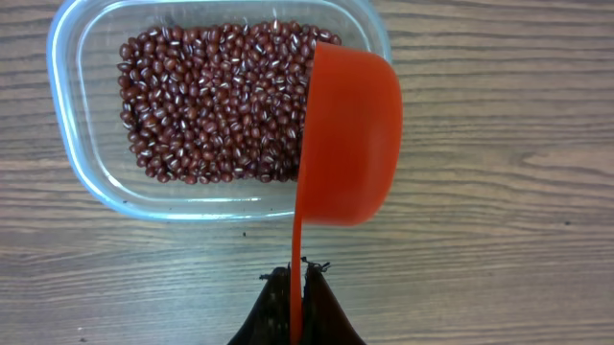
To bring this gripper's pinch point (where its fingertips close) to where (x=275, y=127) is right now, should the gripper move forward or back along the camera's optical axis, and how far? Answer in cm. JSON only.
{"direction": "forward", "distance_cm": 9.8}

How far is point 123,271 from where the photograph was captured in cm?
24.3

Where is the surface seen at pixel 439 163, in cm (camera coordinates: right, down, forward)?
(10.6, -0.6, 24.3)

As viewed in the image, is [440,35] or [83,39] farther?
[440,35]

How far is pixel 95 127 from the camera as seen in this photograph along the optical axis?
0.704 feet

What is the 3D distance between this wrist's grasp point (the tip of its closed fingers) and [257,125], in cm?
12.0

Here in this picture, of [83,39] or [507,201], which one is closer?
[83,39]

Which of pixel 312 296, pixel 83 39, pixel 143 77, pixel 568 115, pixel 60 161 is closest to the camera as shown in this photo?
pixel 312 296

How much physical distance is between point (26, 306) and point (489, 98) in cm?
39.4

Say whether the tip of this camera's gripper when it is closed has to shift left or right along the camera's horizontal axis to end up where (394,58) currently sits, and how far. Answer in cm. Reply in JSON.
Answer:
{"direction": "right", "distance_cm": 6.4}

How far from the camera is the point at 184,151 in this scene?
18.9 centimetres

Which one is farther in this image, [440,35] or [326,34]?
[440,35]

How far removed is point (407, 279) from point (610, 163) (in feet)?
0.635

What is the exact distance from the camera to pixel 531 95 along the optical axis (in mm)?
236

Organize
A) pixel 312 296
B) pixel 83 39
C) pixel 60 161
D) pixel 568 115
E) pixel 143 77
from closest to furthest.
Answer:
pixel 312 296 < pixel 83 39 < pixel 143 77 < pixel 60 161 < pixel 568 115

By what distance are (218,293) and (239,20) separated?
20.8cm

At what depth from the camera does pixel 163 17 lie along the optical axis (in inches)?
7.88

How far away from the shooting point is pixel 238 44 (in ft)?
0.601

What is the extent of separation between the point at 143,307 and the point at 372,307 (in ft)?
0.630

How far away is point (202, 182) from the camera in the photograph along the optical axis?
0.188 m

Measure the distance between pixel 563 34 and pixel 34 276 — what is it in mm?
439

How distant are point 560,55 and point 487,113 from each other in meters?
0.067

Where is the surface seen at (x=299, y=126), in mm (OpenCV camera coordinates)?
(-3, -28, 193)

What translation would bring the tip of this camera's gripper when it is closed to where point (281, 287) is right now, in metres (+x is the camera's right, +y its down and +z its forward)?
(-0.005, -0.006, -0.018)

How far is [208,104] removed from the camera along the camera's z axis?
0.629ft

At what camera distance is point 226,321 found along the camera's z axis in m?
0.262

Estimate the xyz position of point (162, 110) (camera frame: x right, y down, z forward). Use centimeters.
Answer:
(-8.4, -3.6, 18.3)
